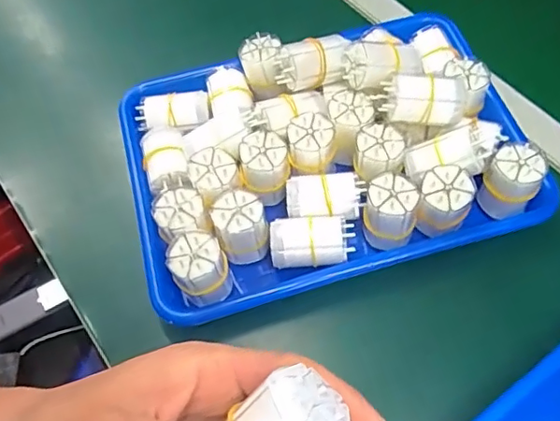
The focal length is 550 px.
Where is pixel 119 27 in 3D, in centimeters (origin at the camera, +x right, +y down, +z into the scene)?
(-33.5, -38.2, 117.0)

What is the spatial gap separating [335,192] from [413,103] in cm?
9.1

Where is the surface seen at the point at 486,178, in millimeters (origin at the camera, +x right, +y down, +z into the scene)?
(163, -25, 426)

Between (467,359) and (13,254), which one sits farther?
(13,254)

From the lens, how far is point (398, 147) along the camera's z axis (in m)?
0.428

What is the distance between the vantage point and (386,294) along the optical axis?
429 mm

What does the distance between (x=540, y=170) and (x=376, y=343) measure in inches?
7.18

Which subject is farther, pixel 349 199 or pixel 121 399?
pixel 349 199

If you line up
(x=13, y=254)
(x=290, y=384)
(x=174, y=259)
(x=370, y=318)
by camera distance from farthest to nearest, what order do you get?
1. (x=13, y=254)
2. (x=370, y=318)
3. (x=174, y=259)
4. (x=290, y=384)

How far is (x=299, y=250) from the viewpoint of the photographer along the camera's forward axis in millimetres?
415

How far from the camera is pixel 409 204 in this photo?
39.8 cm

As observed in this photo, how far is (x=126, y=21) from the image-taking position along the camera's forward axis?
1.163 m

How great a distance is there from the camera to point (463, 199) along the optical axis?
39.6 centimetres

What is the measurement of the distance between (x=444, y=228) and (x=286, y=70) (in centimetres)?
18.3

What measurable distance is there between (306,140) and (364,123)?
51 mm

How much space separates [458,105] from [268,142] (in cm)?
15.2

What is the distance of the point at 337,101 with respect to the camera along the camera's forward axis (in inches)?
17.82

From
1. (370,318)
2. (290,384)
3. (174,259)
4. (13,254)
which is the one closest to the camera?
(290,384)

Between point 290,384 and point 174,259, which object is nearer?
point 290,384

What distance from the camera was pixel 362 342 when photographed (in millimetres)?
429

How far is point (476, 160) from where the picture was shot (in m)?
0.418

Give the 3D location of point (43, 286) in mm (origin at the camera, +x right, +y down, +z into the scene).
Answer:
(-333, 108, 782)

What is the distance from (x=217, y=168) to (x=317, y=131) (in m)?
0.085
